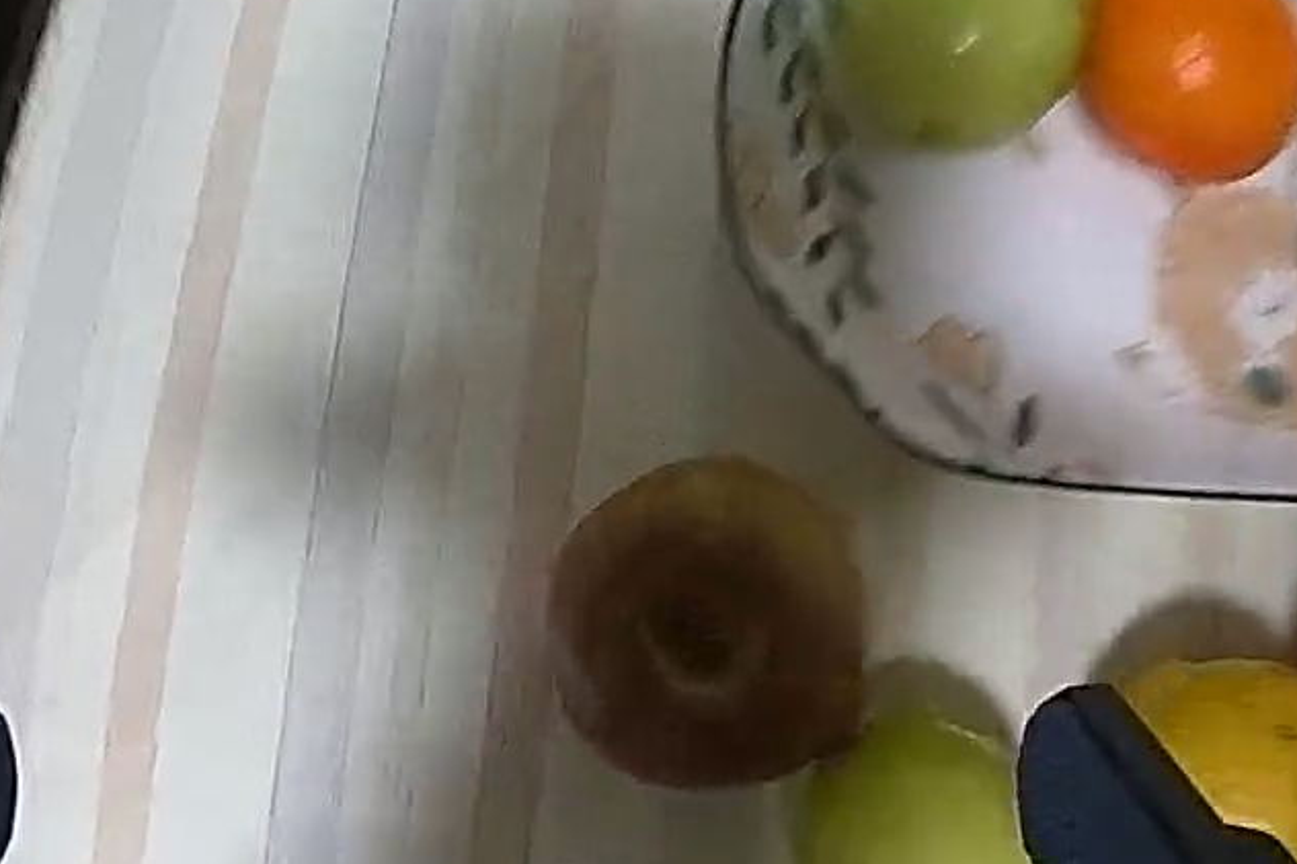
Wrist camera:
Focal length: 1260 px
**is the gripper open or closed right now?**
it's open

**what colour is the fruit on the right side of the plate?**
the fruit on the right side of the plate is bright orange.

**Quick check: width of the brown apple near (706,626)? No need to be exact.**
roughly 6 centimeters

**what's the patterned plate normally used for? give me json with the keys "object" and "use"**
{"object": "patterned plate", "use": "holding or serving food"}

